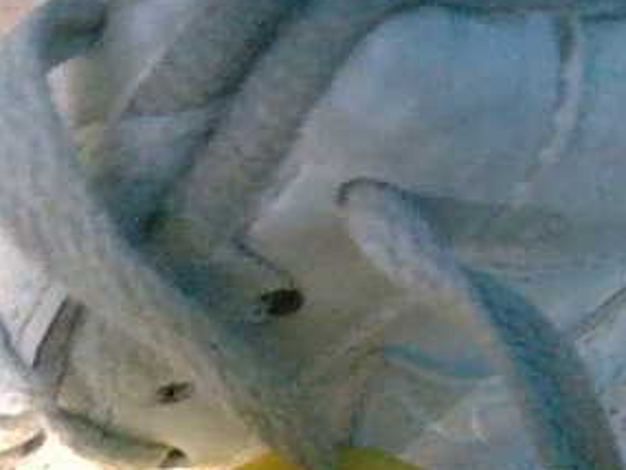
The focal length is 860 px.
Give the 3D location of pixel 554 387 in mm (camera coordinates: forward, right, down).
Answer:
(68, 19, 12)

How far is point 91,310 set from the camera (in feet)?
0.207

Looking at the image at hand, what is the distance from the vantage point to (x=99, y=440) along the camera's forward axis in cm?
7.7

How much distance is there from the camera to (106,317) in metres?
0.063

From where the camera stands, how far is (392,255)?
2.30 inches

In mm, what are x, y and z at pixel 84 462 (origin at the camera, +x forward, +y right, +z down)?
(79, -21, 20)

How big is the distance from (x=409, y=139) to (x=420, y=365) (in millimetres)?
35

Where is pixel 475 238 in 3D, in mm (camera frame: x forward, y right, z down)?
(64, 12, 0)

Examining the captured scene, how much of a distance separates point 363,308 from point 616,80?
26 millimetres

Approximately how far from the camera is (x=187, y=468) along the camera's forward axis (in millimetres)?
86

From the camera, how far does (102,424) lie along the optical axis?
76 mm

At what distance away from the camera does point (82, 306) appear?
0.209ft

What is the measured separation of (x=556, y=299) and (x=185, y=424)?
0.118 ft

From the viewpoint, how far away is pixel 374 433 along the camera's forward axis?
0.301ft

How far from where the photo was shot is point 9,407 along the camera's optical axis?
70 millimetres

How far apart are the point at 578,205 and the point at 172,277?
31 millimetres
